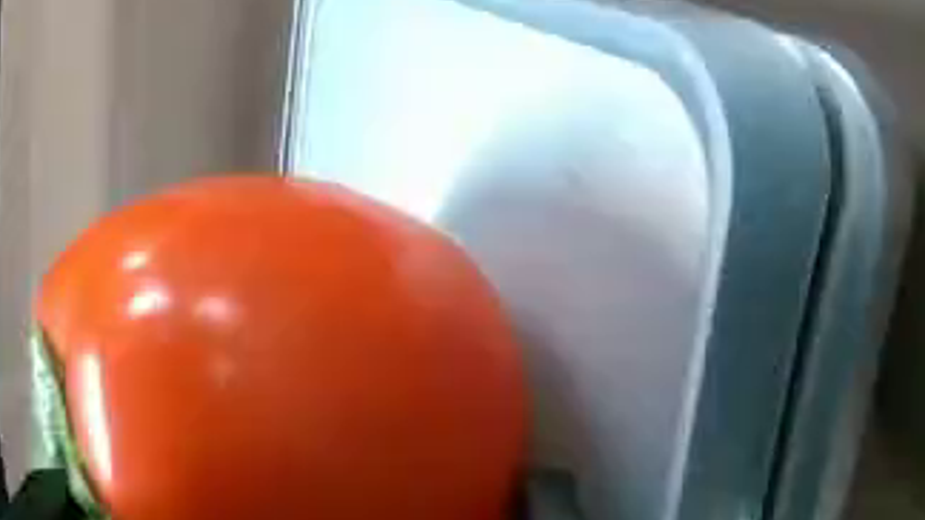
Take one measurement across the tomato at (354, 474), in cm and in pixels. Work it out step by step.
True span ≈ 5.4 cm
Endpoints: (100, 513), (523, 449)
Span in the image = sqrt((523 - 100)^2 + (513 - 449)^2) = 428 px
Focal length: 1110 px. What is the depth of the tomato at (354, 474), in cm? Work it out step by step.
Distance from the camera = focal length * true span / span in the image = 1110 * 5.4 / 428 = 14.0 cm
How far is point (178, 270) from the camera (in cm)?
13.9
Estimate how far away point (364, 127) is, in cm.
21.9
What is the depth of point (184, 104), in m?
0.50
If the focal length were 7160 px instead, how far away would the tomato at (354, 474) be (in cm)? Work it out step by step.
Distance from the camera = focal length * true span / span in the image = 7160 * 5.4 / 428 = 90.3 cm
